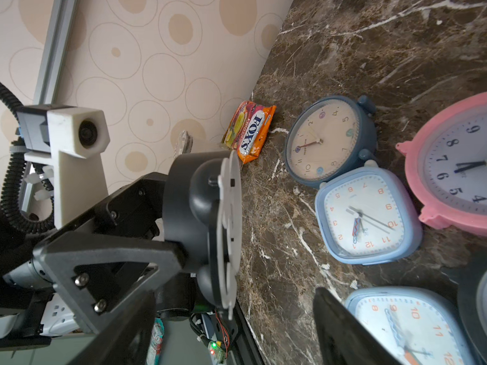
> would 2.8 inches of forward travel leave the gripper short of the twin-bell alarm clock located at <469, 153>
Yes.
> To center the gripper on the twin-bell alarm clock located at <469, 153>, go left or right?
Right.
